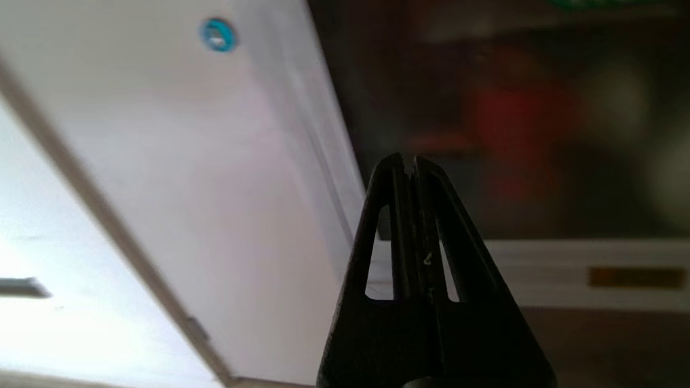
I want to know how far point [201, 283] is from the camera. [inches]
43.9 in

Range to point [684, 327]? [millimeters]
476 mm

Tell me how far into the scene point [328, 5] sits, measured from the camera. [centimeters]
36.3 cm

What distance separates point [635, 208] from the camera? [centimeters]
40.6 cm

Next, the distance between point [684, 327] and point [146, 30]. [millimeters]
830 mm

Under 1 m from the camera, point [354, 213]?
yes

